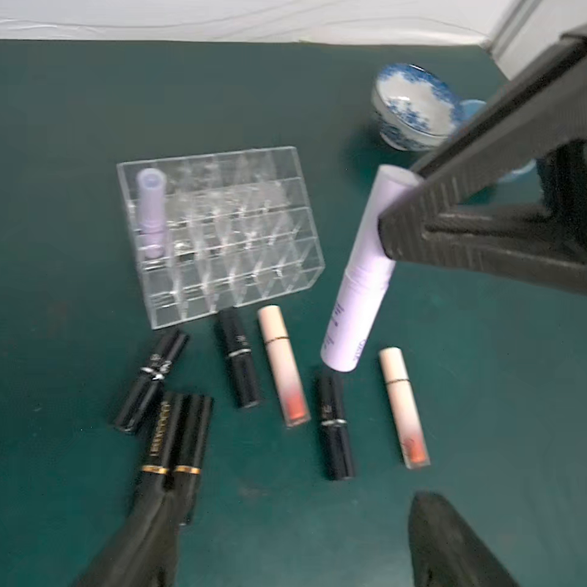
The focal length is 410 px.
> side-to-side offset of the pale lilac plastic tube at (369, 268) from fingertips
1.1 in to the right.
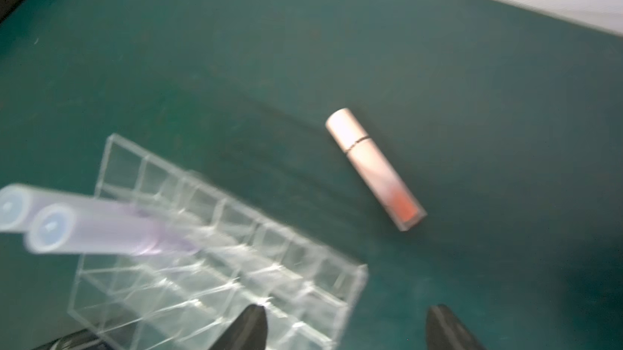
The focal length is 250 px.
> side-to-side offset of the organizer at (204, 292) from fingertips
3.8 in to the left.
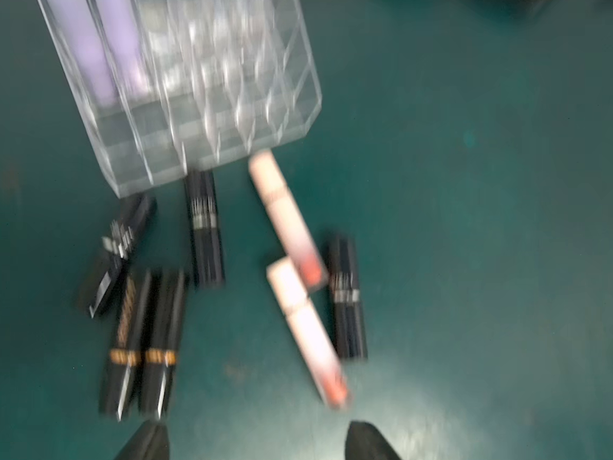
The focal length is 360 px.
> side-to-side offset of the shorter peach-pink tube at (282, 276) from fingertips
0.6 in to the right.
